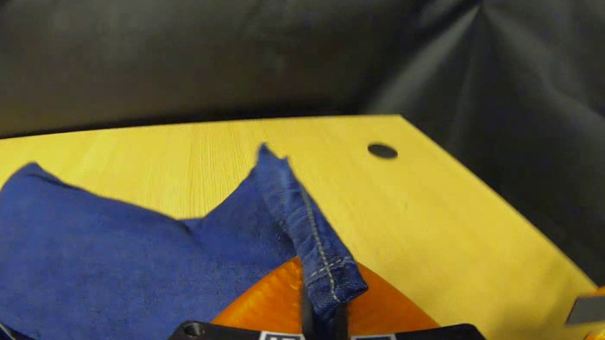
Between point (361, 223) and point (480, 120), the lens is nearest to point (361, 223).
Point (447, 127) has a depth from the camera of 23.1 inches.
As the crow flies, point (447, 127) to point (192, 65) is 22.3 inches.
